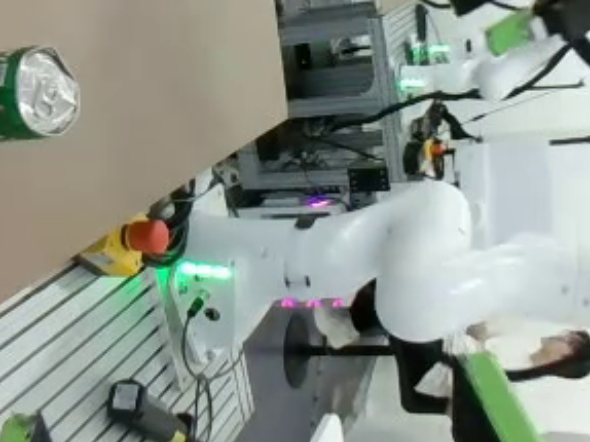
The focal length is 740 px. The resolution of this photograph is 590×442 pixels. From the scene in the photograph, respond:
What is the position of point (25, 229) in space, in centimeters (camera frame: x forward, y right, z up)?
(55.2, -20.9, -0.8)

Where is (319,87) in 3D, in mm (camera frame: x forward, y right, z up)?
(2869, 100, 521)

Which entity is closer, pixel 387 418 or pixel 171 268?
pixel 171 268

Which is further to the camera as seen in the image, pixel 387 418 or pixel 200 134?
pixel 387 418

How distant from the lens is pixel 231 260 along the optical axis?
0.99 meters

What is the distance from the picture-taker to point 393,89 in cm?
250.4

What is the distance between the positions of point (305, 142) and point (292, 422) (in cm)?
147.5

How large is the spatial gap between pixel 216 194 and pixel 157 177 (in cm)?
38.2

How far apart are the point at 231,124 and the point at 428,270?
0.30 meters

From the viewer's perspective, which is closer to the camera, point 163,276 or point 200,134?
point 200,134

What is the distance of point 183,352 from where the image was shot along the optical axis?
1.01 metres

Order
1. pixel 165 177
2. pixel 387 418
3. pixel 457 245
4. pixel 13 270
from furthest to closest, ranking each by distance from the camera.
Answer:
1. pixel 387 418
2. pixel 457 245
3. pixel 165 177
4. pixel 13 270

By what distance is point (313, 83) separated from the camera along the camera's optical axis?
2.89m

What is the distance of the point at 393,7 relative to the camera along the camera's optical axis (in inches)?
103.57

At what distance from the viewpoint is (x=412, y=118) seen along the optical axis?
2.77 meters

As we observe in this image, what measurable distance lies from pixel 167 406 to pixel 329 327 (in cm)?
288.9

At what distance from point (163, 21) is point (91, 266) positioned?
28.6cm

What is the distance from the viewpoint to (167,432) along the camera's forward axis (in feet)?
3.09

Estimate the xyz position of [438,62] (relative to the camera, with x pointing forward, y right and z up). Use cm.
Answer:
(293.3, 59.1, 63.7)

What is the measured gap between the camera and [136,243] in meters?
0.81

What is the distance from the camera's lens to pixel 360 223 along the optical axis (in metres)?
0.94

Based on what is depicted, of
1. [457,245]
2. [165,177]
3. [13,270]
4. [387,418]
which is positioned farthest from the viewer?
[387,418]

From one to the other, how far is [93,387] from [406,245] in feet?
1.33
